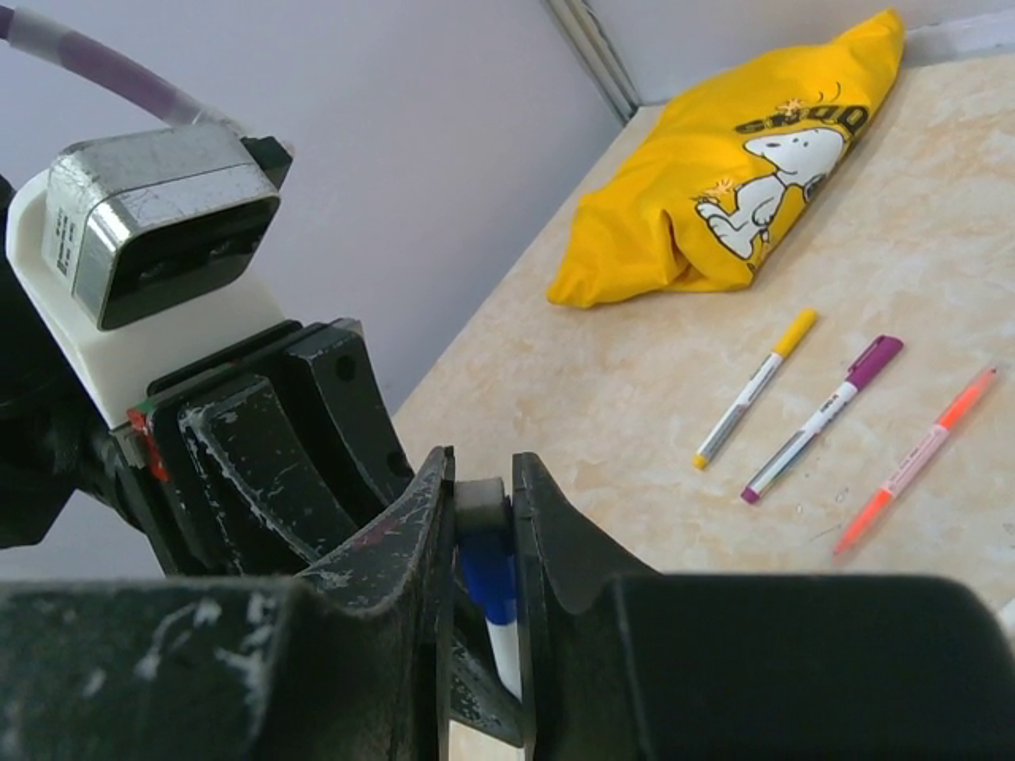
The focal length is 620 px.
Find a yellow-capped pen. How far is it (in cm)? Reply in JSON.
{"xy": [804, 321], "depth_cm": 44.3}
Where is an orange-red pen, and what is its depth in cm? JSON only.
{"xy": [917, 458], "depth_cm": 34.1}
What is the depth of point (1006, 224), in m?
0.399
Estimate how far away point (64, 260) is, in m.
0.139
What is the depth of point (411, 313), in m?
0.796
